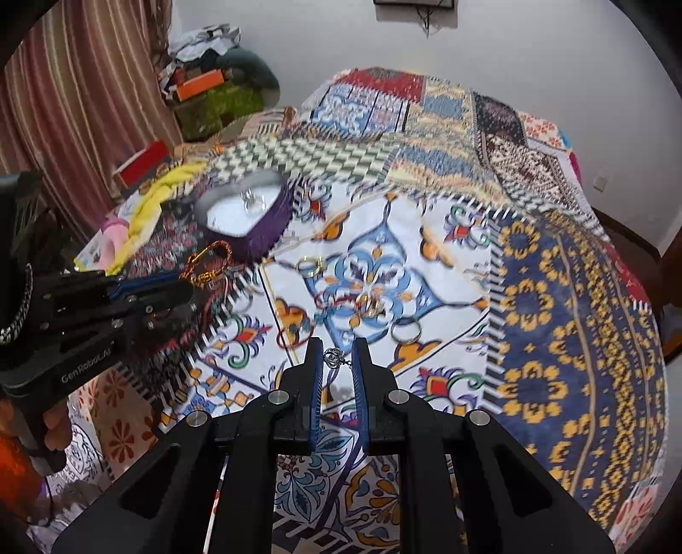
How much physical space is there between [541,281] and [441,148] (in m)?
0.303

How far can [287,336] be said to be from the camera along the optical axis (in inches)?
7.28

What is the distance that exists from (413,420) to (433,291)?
0.461 feet

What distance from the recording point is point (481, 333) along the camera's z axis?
0.153m

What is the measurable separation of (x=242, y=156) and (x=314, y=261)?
23.1 centimetres

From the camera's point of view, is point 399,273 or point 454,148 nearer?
point 399,273

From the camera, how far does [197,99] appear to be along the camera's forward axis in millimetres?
1124

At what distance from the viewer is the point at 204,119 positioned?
124.9 cm

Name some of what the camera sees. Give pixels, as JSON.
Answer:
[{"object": "small silver ring", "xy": [333, 356]}]

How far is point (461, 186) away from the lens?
0.241 meters

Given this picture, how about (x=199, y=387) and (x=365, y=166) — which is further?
(x=365, y=166)

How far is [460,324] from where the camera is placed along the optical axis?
166 mm

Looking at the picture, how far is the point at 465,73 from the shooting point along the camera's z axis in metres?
0.903

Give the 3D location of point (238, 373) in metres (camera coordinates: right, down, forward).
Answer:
(-0.065, 0.064, 0.168)

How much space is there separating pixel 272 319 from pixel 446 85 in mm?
782

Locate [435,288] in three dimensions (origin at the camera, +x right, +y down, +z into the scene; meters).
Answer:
(0.080, 0.005, 0.191)

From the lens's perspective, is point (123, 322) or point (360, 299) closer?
point (123, 322)

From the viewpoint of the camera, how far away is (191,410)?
144 mm
